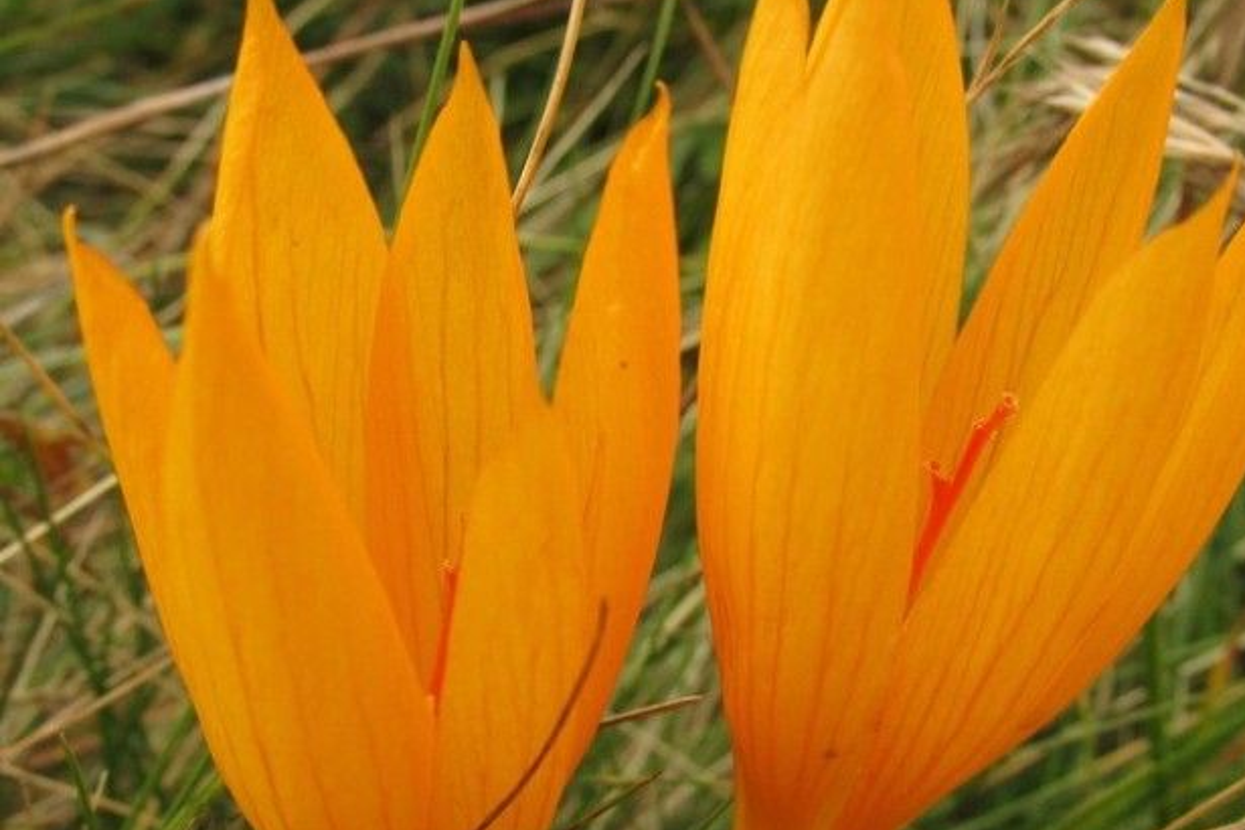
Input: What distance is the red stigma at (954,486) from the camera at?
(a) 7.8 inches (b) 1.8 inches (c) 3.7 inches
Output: (a) 7.8 inches
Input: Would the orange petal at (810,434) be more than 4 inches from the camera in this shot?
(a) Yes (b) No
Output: (a) Yes
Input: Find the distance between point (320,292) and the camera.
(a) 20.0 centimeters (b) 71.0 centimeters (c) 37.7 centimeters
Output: (a) 20.0 centimeters
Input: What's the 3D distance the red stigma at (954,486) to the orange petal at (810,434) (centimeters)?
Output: 1.8 centimeters.
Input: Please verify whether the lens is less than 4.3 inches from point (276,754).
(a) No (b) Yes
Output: (a) No
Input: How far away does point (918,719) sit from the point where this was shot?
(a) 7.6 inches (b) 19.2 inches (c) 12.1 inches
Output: (a) 7.6 inches
